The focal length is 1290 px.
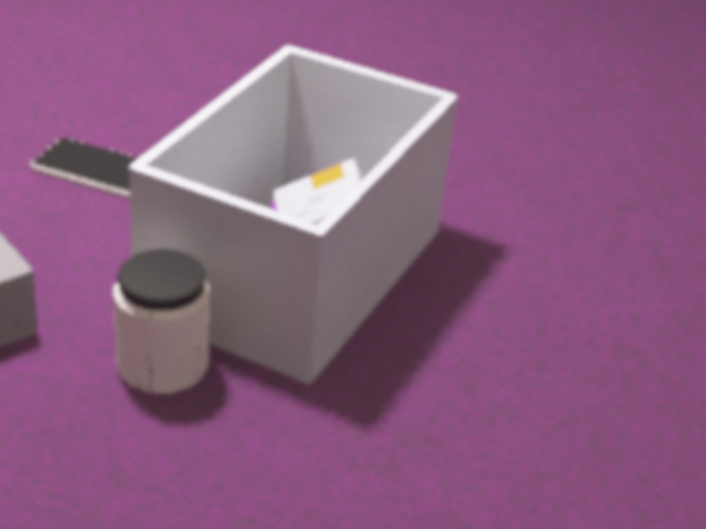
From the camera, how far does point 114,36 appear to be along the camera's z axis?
5.761ft

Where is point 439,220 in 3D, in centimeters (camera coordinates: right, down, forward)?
(9.7, -5.0, 144.7)

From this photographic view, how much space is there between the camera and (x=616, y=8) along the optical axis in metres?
1.953

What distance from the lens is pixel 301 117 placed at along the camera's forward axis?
142.3cm

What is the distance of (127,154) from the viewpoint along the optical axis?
1.492 m

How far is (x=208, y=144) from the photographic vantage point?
1279 mm

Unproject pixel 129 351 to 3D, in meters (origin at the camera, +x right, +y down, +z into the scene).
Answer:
(-0.201, 0.078, 1.151)

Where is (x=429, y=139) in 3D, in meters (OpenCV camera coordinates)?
(0.077, -0.125, 1.295)

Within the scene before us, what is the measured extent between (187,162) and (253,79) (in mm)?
132

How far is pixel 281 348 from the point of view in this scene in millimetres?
1199

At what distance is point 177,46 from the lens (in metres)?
1.745

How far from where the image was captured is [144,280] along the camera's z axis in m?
1.131

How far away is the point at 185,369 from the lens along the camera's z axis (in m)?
1.163
